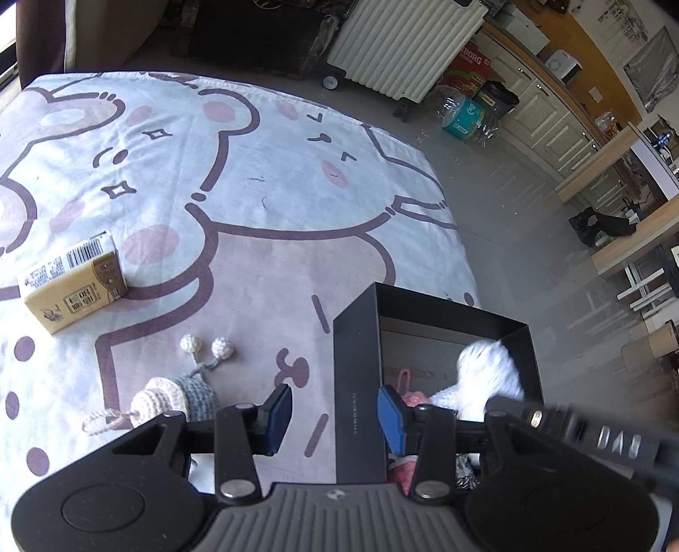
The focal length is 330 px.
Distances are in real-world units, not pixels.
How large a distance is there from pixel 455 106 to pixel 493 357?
3.917ft

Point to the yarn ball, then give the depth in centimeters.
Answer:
(486,377), 18.2 centimeters

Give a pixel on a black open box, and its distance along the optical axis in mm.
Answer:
(358,355), 225 mm

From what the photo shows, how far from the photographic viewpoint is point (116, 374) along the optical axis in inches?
7.10

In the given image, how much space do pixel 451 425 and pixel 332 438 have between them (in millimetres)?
169

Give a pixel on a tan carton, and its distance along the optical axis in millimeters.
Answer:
(72, 281), 156 millimeters

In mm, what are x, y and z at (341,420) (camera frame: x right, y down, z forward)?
(1, 106, 227)

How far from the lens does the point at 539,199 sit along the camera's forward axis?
4.495 ft

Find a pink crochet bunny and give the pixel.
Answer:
[413,398]

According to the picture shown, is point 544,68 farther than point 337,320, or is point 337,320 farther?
point 544,68

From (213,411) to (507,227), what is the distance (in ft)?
3.433

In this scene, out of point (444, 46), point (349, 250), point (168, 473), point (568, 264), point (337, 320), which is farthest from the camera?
point (568, 264)

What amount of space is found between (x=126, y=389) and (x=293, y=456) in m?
0.128

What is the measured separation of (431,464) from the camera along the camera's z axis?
0.064 metres

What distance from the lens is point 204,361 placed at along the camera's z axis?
215mm

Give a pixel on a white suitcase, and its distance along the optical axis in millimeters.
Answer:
[402,41], 799 millimeters

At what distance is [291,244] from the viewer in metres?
0.305

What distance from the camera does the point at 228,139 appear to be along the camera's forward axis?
350 millimetres

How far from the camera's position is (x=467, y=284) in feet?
1.337

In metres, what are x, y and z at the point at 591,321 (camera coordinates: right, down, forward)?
(1.009, 0.147, 1.029)

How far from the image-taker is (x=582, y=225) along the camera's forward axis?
1.461 meters

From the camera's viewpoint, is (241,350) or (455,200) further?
(455,200)
